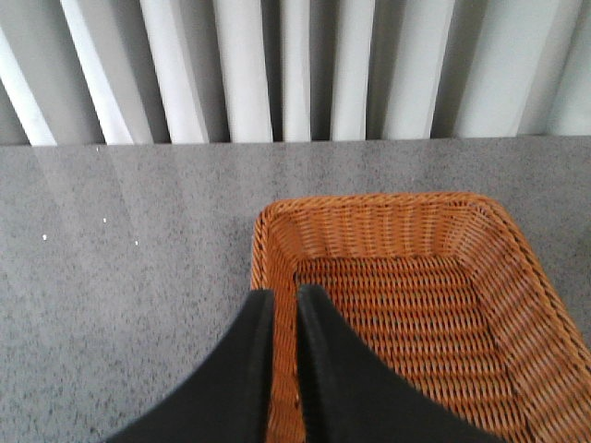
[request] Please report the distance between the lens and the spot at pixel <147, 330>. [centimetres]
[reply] 42.4 centimetres
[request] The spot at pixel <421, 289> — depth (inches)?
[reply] 17.2 inches
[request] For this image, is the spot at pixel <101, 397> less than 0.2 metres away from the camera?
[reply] no
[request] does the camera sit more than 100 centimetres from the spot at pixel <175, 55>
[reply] no
